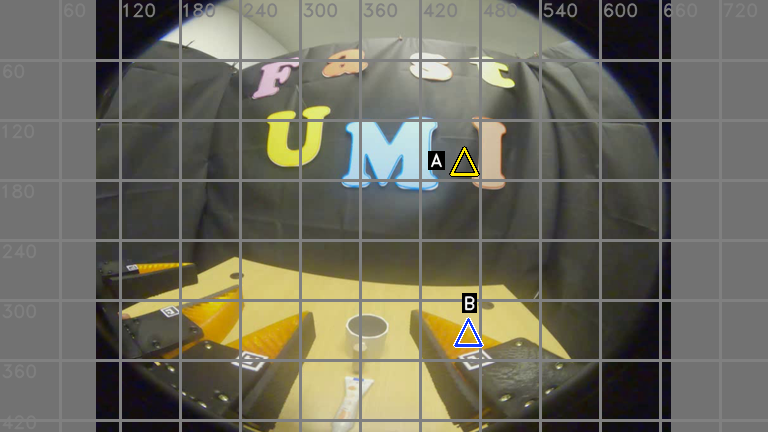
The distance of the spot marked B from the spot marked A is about seventy-three centimetres.
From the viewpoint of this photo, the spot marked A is seventy-one centimetres away.
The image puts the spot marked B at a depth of ten centimetres.
